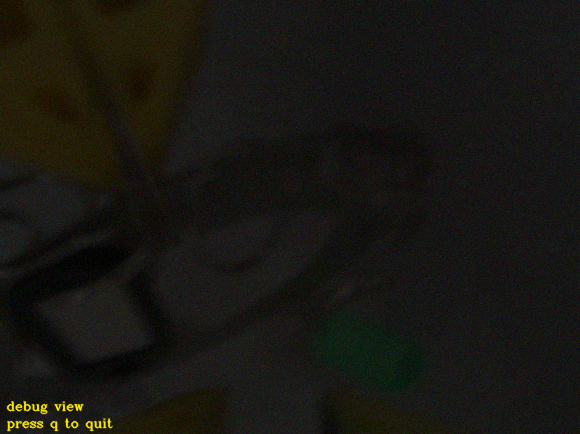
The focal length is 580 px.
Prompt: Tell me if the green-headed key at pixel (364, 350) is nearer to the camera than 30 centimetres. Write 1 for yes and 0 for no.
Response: 1

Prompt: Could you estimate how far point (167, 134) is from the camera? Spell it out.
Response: nine centimetres

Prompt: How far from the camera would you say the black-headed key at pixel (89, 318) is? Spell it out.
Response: ten centimetres

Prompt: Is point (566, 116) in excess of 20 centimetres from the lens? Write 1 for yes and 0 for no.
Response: 1

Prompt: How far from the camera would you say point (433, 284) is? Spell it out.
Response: twenty-five centimetres

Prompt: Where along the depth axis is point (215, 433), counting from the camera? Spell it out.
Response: eight centimetres

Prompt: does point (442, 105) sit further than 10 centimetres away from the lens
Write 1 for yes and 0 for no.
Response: 1

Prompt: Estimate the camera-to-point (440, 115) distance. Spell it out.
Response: twenty-nine centimetres

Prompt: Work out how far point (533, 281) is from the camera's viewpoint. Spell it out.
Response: twenty-six centimetres

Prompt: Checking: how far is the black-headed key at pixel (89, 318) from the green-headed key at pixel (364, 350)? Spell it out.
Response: thirteen centimetres

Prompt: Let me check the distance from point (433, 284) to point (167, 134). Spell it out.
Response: nineteen centimetres

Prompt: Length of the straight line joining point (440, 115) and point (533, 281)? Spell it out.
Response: nine centimetres

